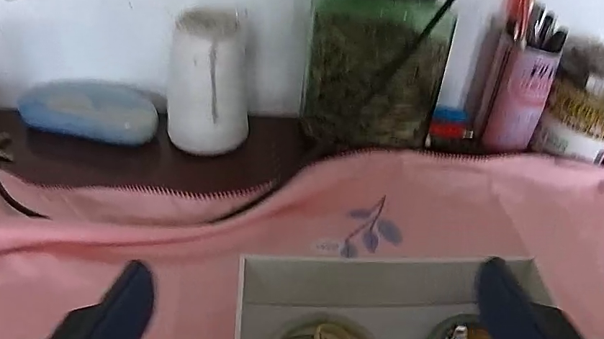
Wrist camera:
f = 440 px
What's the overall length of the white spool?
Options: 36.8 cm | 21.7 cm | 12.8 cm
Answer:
12.8 cm
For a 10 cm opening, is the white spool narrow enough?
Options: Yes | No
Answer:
Yes
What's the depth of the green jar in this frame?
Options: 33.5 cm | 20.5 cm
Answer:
33.5 cm
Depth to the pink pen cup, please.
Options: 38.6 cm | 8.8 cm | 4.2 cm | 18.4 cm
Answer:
38.6 cm
